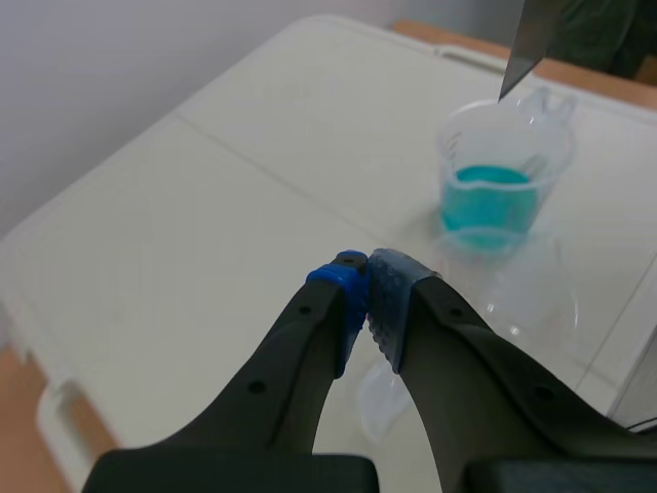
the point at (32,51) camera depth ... 49.4 cm
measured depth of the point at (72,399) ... 33.7 cm
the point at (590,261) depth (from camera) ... 32.1 cm
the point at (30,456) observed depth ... 38.5 cm
